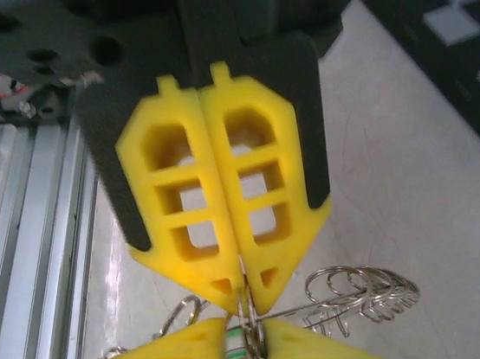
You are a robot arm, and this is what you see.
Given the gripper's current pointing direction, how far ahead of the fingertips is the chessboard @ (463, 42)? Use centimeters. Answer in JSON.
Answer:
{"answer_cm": 28.0}
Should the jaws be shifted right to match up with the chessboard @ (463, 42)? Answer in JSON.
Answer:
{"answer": true}
